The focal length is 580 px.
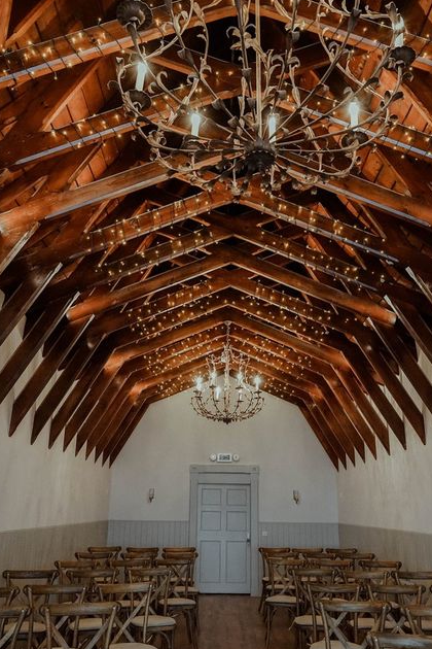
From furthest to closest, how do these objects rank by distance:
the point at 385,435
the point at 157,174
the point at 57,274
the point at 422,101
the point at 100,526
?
the point at 100,526 → the point at 385,435 → the point at 57,274 → the point at 157,174 → the point at 422,101

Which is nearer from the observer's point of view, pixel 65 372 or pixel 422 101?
pixel 422 101

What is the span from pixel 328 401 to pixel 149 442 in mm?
4265

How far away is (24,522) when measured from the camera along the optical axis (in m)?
7.43

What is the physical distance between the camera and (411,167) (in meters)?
5.16

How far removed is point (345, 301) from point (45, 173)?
394 centimetres

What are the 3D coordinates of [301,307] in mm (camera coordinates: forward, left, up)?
(8238, -1214, 239)

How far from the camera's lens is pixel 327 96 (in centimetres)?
555

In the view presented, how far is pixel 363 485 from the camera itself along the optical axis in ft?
35.3

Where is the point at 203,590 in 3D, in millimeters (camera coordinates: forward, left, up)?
(12053, 267, -5532)

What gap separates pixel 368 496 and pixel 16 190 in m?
8.24

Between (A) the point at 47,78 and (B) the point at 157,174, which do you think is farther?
(B) the point at 157,174

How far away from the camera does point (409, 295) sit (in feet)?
21.4

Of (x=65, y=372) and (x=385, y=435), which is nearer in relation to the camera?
(x=65, y=372)

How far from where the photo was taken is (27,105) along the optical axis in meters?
4.42

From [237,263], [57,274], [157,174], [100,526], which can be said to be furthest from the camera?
[100,526]

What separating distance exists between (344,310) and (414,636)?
564 centimetres

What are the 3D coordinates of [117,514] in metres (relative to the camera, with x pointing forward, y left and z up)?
(12.52, 2.12, -4.09)

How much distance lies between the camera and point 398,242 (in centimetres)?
576

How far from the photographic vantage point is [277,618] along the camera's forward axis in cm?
938

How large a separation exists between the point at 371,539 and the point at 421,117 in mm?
7665

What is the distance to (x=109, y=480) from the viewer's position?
41.2ft

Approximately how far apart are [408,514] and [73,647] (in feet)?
19.1
